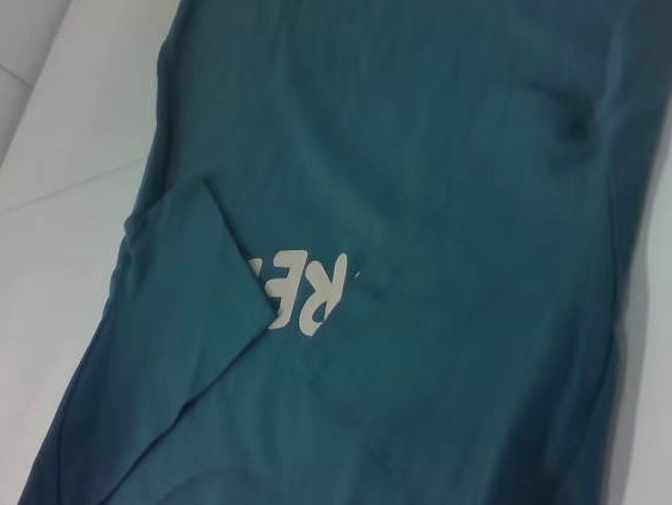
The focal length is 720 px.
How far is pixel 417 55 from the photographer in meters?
0.466

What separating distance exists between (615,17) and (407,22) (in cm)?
15.6

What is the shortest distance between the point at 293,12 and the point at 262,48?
0.039m

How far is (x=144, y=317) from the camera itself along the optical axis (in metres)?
0.545

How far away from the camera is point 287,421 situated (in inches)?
15.81

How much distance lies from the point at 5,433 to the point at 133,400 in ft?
0.604

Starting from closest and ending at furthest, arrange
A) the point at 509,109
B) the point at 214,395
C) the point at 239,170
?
the point at 509,109, the point at 214,395, the point at 239,170

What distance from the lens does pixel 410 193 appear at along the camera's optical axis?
0.415 m

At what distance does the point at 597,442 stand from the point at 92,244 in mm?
512

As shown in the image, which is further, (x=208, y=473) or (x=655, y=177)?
(x=208, y=473)

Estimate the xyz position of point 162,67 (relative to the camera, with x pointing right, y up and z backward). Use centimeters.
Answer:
(-16.2, 17.3, -67.9)

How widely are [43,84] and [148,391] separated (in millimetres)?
629

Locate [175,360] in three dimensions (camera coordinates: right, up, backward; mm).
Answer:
(-110, -74, -496)

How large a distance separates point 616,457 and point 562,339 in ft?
0.176

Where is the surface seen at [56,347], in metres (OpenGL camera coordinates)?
(-0.239, -0.081, -0.627)

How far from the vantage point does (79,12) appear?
1009 millimetres

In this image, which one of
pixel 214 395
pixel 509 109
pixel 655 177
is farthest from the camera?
pixel 214 395

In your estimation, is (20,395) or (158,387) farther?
(20,395)

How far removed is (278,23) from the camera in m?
0.611

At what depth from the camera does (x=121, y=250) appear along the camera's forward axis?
598 millimetres

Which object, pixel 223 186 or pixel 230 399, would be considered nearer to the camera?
pixel 230 399

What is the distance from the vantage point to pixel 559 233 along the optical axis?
33.5cm

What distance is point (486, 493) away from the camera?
28.2 cm
